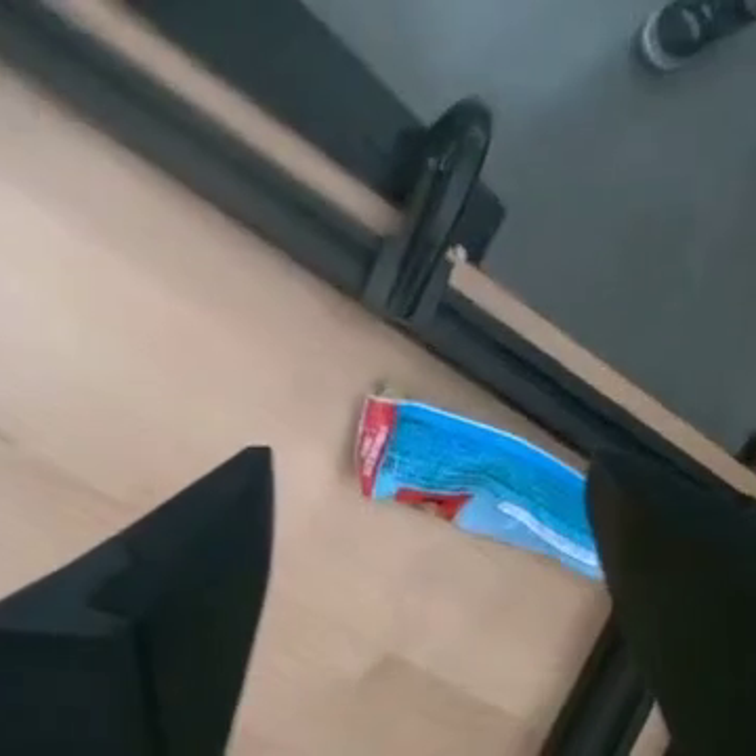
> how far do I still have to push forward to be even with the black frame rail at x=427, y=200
Close to 12.6 centimeters.
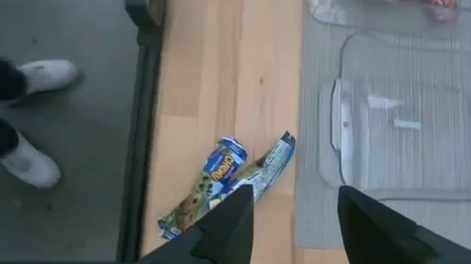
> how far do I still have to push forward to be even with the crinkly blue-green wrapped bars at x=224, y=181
Close to 22.5 centimeters.
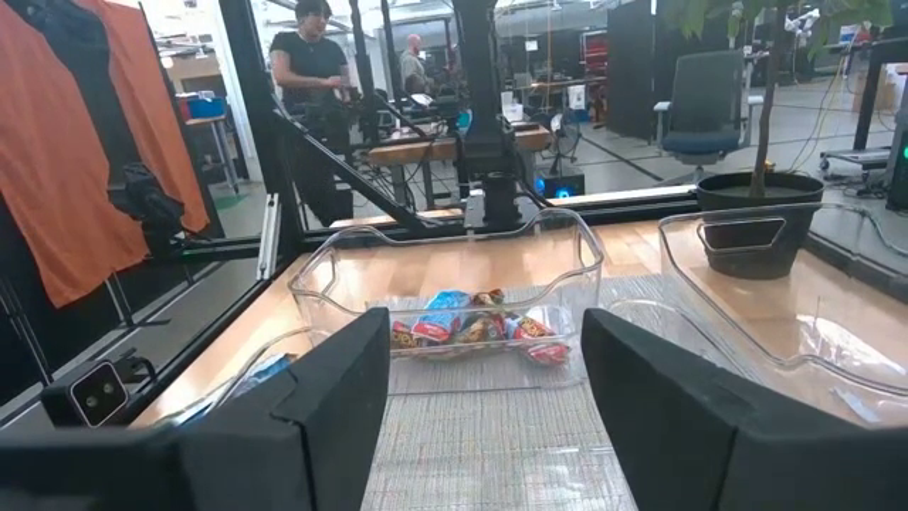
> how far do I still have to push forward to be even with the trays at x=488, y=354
Close to 26.3 centimeters.
